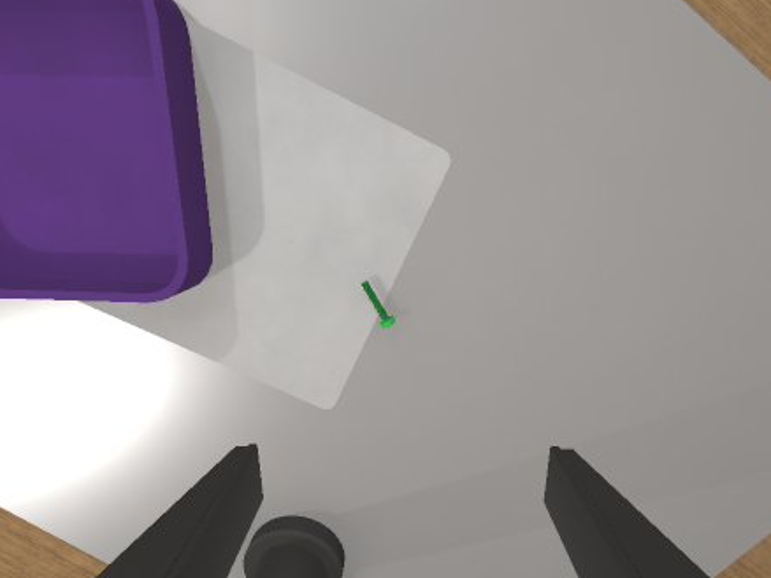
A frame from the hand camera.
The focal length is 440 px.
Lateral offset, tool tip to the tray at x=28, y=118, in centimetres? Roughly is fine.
26 cm to the left
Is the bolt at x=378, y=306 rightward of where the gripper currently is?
no
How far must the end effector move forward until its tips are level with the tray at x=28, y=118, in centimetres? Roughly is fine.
24 cm
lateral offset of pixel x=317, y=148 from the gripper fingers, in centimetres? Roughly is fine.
6 cm to the left
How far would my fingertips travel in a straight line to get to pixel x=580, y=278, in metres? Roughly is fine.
0.27 m
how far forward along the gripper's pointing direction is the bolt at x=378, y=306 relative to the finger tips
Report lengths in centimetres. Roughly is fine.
23 cm
